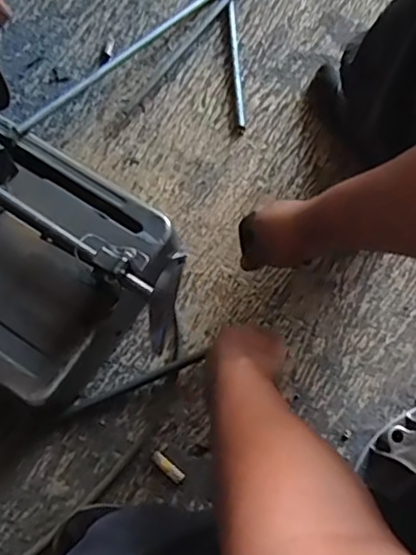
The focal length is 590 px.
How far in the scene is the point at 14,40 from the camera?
33.54 inches

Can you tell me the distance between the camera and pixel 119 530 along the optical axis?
1.829 feet

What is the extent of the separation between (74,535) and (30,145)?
17.34 inches

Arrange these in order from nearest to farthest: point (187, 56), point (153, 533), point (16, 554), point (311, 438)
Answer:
point (311, 438) → point (153, 533) → point (16, 554) → point (187, 56)

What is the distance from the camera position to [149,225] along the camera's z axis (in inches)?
27.23

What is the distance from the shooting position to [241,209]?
30.47 inches

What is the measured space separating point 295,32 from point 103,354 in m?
0.537

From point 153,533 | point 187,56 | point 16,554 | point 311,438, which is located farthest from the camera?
point 187,56

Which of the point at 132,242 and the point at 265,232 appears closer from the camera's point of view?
the point at 265,232

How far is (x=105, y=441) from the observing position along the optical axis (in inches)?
27.13

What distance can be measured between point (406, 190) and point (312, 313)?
35.4 cm

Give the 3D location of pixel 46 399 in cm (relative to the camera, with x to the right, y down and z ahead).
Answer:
(-16.7, 12.5, 63.8)

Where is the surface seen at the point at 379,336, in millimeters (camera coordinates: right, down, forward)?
(210, 71, 718)

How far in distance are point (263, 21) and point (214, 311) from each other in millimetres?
449

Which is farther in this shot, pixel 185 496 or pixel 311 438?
pixel 185 496

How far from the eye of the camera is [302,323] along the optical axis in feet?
2.381

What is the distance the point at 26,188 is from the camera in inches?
27.72

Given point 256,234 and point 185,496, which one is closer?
point 256,234

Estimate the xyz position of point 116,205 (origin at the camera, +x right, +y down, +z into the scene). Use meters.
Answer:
(-0.106, -0.085, 0.696)

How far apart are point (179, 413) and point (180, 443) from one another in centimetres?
3.3

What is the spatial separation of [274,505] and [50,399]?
39.2 cm

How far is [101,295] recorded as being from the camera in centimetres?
65.7

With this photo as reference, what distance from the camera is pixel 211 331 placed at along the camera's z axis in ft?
2.380
